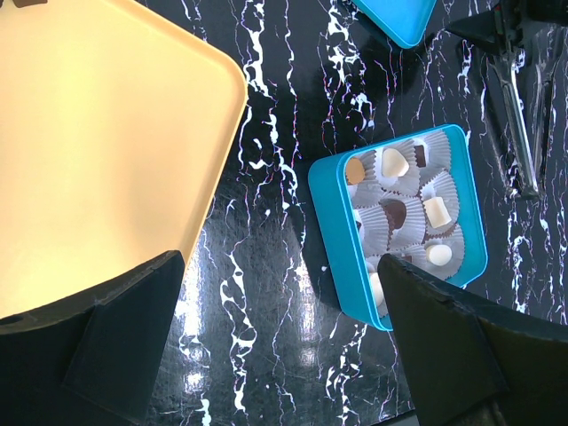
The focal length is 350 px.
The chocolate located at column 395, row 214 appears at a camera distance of 0.387 m.
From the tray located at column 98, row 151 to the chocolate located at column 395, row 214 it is 0.298 m.
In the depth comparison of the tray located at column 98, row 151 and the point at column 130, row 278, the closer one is the point at column 130, row 278.
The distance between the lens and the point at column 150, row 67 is 0.288 m.
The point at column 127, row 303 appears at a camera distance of 0.097 m.
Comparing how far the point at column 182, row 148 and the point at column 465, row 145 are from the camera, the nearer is the point at column 182, row 148.
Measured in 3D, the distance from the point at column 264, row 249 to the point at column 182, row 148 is 0.122 m.
